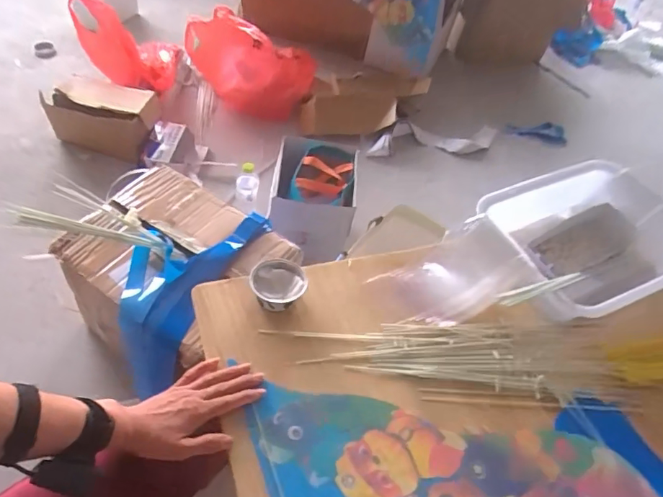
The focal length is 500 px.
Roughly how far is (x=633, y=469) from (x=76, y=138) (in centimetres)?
175.2

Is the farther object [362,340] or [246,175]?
[246,175]

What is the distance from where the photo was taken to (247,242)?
1.092 metres

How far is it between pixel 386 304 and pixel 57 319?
0.944 m

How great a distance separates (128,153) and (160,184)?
54.7 cm

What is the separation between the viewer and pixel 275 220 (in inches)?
53.62

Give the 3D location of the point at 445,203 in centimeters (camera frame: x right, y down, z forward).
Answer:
(40.5, -15.8, 189.4)

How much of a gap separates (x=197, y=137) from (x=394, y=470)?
4.937 feet

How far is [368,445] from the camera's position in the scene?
2.088 ft

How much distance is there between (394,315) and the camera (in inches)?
30.57

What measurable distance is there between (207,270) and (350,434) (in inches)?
20.52

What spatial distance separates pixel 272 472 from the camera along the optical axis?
58.5 cm

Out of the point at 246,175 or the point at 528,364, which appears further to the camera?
the point at 246,175

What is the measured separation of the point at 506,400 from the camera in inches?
28.22

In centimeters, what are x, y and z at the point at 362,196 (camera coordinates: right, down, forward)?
(10.5, -18.1, 185.0)

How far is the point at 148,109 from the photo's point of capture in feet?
5.949

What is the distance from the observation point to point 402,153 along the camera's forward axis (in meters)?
1.980

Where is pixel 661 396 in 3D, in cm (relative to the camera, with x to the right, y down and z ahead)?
(46.5, 21.3, 75.7)

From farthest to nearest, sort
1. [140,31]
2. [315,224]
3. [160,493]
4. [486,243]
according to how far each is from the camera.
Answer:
[140,31] → [315,224] → [486,243] → [160,493]

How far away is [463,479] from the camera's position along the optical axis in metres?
0.635

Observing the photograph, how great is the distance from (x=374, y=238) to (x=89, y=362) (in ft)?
2.687

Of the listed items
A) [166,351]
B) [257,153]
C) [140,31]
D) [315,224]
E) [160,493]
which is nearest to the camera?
[160,493]
